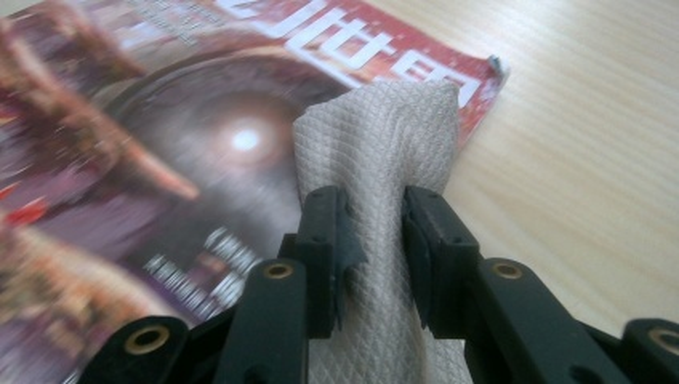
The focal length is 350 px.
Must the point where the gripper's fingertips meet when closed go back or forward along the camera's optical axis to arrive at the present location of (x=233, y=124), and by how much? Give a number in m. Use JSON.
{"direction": "forward", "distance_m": 0.020}

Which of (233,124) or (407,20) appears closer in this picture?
(233,124)

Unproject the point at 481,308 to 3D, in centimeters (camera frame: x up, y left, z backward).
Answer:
(-2.1, -2.6, -6.2)

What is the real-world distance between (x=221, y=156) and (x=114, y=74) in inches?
2.37

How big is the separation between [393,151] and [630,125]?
0.150 meters

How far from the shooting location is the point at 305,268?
6.9 centimetres

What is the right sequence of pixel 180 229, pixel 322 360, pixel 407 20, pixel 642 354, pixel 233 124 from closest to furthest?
1. pixel 642 354
2. pixel 322 360
3. pixel 180 229
4. pixel 233 124
5. pixel 407 20

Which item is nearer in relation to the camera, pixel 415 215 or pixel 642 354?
pixel 642 354

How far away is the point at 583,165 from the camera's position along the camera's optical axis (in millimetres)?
151

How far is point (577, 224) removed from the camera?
0.136 metres

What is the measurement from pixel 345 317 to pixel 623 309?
109mm

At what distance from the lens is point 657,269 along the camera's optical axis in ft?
0.430

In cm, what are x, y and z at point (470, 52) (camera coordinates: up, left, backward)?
(7.3, -6.8, -17.9)

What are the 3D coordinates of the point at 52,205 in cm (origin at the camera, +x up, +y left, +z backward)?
(-0.4, 9.1, -11.0)

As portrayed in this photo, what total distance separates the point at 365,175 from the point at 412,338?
0.040m

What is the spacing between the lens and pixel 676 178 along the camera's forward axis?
15.4 centimetres

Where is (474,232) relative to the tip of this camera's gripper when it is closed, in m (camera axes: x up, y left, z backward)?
(-0.007, -0.042, -0.017)

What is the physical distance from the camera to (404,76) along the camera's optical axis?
0.505ft

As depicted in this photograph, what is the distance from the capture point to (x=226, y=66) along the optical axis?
0.146m

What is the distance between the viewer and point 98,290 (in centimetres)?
9.9

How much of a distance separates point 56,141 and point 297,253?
108 mm

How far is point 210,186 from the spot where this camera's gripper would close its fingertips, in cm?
5.4

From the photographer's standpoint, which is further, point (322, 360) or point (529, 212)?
point (529, 212)

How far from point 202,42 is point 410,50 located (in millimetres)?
94

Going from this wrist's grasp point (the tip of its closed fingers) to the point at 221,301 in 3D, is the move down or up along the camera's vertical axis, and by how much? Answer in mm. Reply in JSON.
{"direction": "down", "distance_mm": 24}

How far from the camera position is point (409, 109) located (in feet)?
0.313

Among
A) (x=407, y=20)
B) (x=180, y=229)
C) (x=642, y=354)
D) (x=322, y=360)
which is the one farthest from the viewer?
(x=407, y=20)
